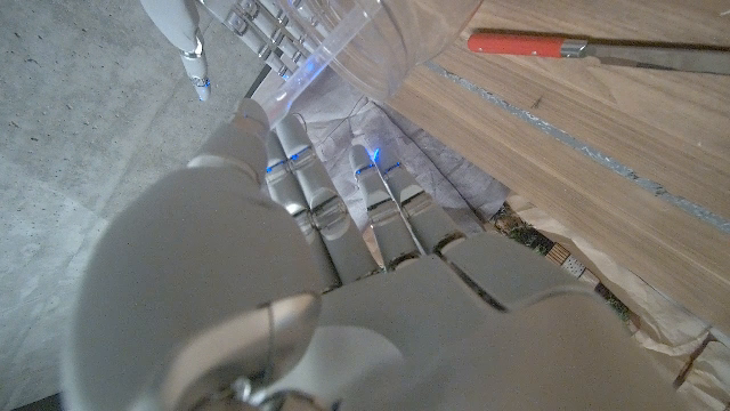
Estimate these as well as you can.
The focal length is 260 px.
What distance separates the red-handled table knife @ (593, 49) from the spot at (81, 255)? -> Roughly 119.3 cm
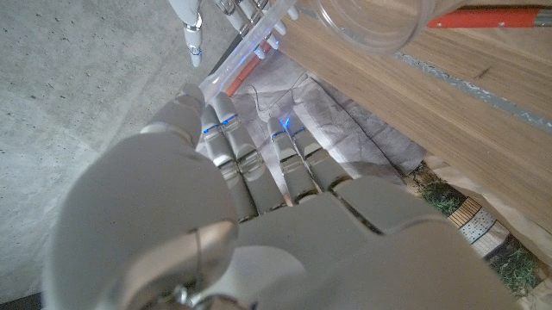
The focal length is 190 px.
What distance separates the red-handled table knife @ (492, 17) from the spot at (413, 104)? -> Roughly 22.0 cm
